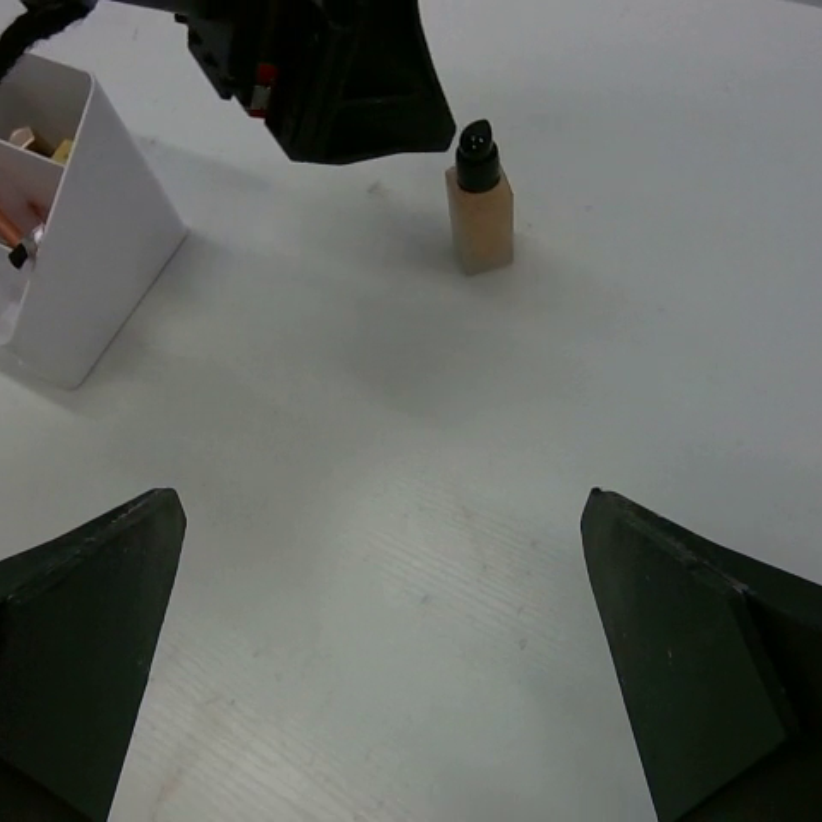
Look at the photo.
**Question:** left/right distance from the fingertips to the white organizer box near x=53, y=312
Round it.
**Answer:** Left: 19 centimeters.

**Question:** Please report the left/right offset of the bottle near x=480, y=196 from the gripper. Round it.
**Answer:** Right: 5 centimeters.

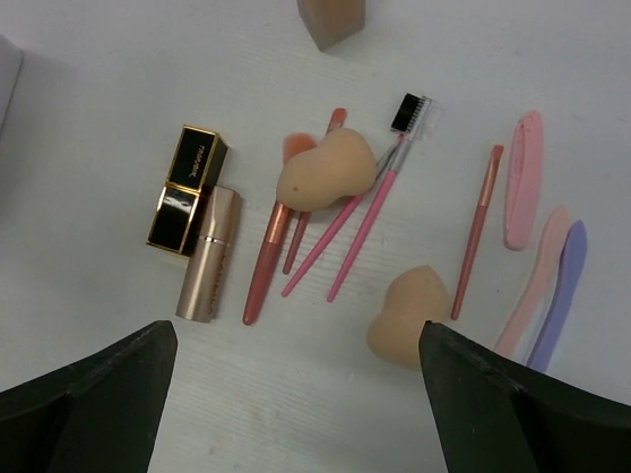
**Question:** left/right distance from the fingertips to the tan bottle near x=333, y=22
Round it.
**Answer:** Right: 2 centimeters.

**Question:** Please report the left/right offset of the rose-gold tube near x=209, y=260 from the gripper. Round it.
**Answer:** Left: 5 centimeters.

